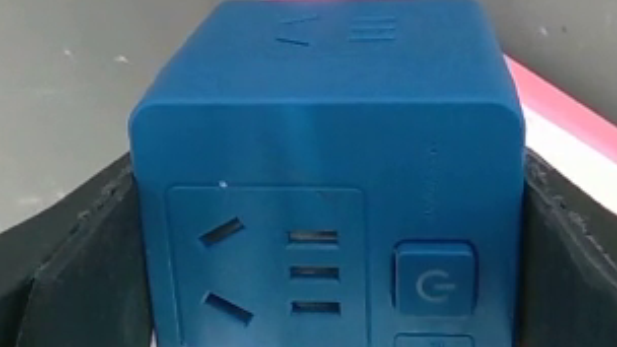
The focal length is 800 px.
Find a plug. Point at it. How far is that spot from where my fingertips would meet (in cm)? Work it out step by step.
Where the fingertips would meet: at (332, 166), depth ≈ 14.9 cm
Plug: at (327, 149), depth ≈ 11.4 cm
Forward = object depth − fingertip depth = 11.4 − 14.9 = -3.5 cm
Right of the fingertips ≈ -0.1 cm
Down from the fingertips ≈ -0.7 cm
Straight-line distance = √(forward² + right² + down²) = √((-3.5)² + (-0.1)² + (-0.7)²) = 3.6 cm
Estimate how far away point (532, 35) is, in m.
0.208
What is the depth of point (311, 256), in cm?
11.9
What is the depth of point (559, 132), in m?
0.178
